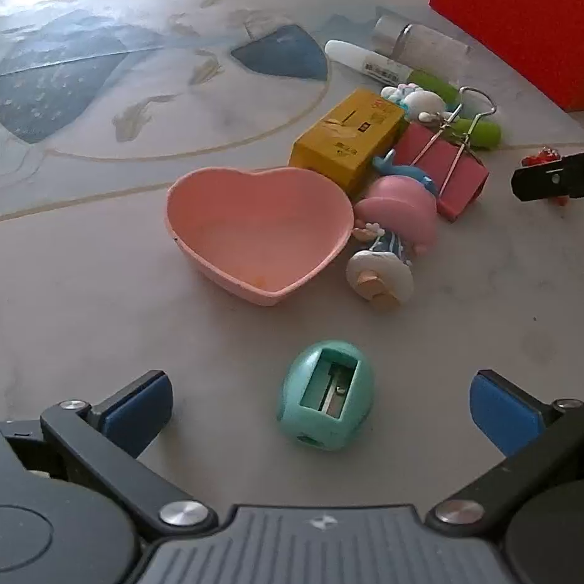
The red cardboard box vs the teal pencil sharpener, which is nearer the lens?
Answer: The teal pencil sharpener
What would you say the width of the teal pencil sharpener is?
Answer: 2.9cm
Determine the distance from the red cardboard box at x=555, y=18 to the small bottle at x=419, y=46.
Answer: 15.2cm
